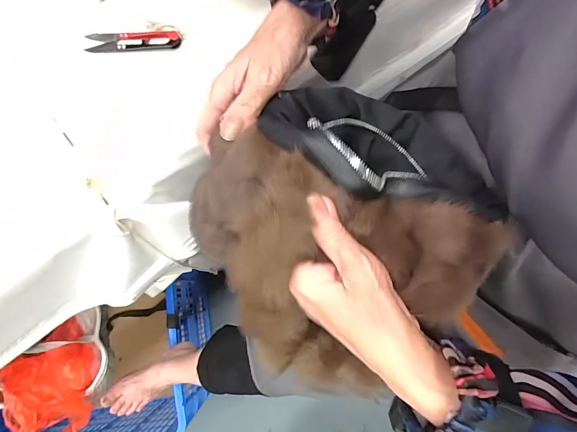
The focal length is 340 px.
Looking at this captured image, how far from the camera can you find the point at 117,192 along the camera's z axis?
0.36 m

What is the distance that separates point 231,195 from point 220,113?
0.230 ft

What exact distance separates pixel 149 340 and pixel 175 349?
1.383 feet

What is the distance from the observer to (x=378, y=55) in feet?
1.63

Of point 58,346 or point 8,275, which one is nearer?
point 8,275

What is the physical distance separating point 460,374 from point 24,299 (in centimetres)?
42.8

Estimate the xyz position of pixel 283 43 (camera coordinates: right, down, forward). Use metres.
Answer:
(-0.003, -0.123, 0.246)

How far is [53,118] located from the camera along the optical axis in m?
0.39

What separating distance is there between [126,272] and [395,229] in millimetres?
340

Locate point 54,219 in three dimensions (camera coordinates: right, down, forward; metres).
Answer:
(-0.246, 0.003, 0.362)

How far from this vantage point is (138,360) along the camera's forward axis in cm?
106.9

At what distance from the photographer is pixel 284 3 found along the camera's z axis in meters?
0.25

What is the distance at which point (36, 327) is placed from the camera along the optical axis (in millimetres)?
447

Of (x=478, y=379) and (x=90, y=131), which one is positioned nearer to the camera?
(x=478, y=379)

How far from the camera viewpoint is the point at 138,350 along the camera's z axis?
1.08 meters

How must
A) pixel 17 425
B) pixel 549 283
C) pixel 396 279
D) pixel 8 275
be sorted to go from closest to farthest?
pixel 396 279 < pixel 549 283 < pixel 8 275 < pixel 17 425

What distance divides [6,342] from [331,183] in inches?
18.68

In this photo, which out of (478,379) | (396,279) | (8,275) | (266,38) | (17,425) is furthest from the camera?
(17,425)

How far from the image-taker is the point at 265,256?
0.705 feet

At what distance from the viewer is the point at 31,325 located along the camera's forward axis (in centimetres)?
43.6

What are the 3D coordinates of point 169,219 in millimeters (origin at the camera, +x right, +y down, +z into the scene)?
(-138, 4, 400)

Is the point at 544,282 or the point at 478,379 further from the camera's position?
the point at 544,282

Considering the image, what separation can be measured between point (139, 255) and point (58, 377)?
0.35 metres
